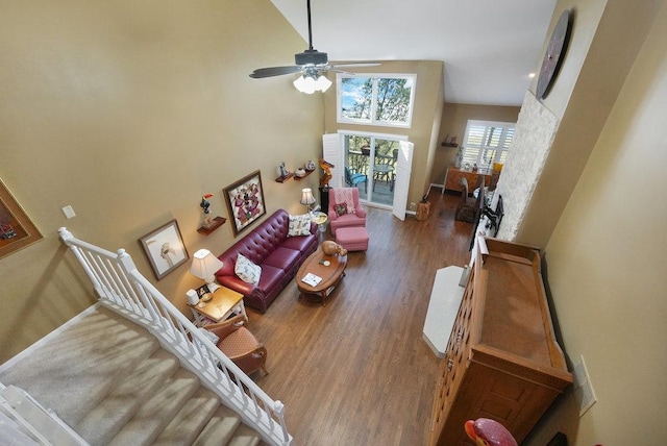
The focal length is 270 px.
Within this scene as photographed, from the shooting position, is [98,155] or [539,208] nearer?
[539,208]

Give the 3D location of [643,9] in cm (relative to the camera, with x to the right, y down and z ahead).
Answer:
(176, -121, 156)

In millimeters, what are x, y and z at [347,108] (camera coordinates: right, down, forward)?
(337, -2737, 6594)

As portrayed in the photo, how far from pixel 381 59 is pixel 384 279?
4.40 meters

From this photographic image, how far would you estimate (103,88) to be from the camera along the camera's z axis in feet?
8.48

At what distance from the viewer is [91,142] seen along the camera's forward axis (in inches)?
101

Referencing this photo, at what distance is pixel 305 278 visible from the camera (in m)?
4.47

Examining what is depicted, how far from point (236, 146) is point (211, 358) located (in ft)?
9.76

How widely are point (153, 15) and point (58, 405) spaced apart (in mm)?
3621

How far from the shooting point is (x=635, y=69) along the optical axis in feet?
5.31

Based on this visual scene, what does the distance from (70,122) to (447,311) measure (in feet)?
16.5

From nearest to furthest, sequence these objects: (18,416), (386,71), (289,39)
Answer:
(18,416), (289,39), (386,71)

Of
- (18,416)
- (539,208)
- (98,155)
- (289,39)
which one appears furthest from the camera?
(289,39)

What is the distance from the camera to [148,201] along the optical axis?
315 cm

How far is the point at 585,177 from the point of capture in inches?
76.2

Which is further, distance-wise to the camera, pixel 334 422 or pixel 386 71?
pixel 386 71

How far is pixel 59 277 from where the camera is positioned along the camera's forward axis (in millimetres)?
2545

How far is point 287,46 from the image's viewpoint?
479 centimetres

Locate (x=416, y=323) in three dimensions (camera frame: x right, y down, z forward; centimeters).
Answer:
(125, 152, 416)

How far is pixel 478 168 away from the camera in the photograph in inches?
311

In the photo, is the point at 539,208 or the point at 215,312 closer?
the point at 539,208

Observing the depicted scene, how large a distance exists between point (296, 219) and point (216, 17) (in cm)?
333

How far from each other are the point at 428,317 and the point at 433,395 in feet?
3.73
